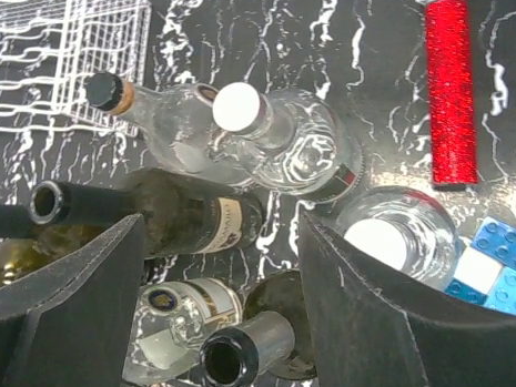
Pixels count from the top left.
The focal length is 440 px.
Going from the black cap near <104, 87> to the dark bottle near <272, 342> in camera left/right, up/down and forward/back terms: 11.1cm to the right, 15.0cm down and 8.2cm back.
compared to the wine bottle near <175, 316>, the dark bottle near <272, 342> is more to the right in this shot.
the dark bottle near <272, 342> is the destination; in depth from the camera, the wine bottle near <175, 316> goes closer
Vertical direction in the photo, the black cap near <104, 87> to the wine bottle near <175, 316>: down.
